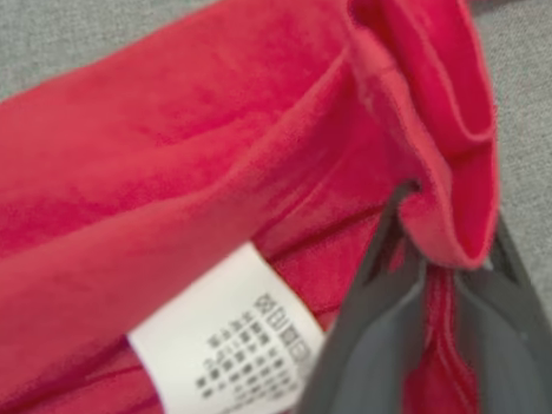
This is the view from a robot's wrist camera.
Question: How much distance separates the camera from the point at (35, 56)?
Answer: In this image, the depth of the point at (35, 56) is roughly 7 in.

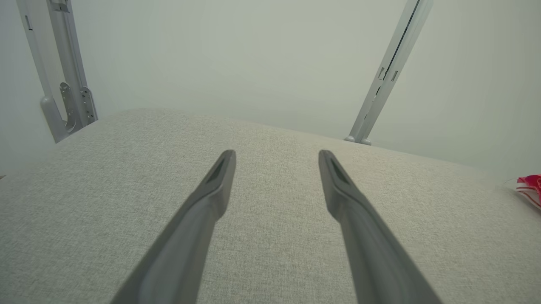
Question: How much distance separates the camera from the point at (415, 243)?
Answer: In this image, the depth of the point at (415, 243) is roughly 10 in.

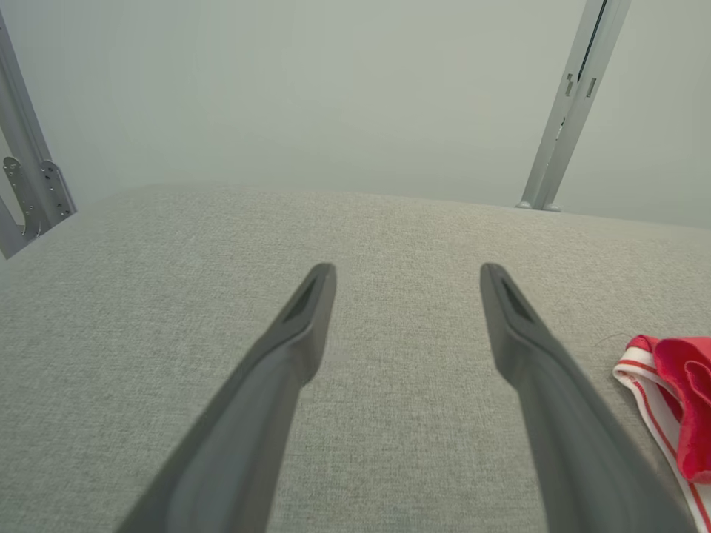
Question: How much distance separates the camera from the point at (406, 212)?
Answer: In this image, the depth of the point at (406, 212) is roughly 16 in.

